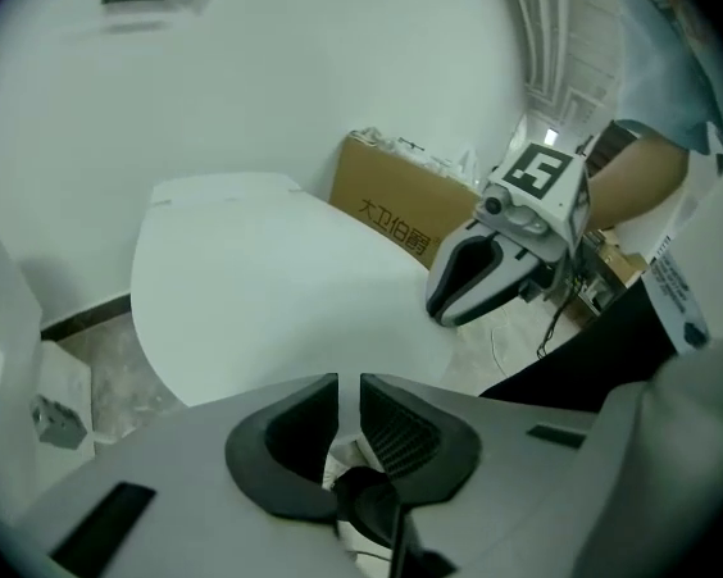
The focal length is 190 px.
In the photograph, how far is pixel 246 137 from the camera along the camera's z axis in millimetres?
457

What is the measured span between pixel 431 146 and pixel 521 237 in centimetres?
139.2

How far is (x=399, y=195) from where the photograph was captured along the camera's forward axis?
638 millimetres

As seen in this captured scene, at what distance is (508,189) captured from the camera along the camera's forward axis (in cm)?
14.2

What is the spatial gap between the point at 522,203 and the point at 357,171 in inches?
28.68

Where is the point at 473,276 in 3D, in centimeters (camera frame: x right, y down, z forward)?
(12.6, -1.4, 20.2)

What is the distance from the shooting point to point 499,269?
15.0cm

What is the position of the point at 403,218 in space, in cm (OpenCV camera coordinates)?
(15.0, -24.9, 65.7)

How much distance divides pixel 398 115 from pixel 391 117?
0.05m

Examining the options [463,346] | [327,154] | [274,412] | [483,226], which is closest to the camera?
[274,412]

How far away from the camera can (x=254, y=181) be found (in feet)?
1.45

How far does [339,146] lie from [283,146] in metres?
0.26

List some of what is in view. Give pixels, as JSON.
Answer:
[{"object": "white wall", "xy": [322, 69]}]

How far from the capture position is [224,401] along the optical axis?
0.205 feet

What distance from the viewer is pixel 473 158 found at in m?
1.60

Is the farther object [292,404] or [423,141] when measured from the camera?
[423,141]

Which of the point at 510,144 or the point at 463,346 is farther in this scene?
the point at 510,144

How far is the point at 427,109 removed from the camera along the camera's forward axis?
855 millimetres
